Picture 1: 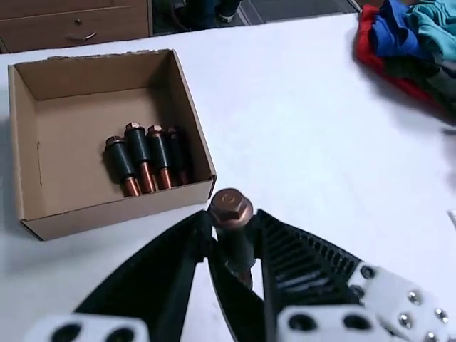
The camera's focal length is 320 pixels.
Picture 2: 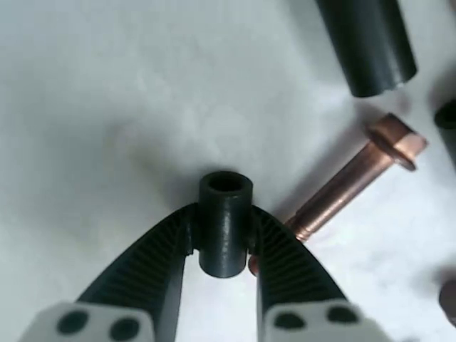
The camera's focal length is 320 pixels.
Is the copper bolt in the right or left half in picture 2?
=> right
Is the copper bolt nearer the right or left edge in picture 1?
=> left
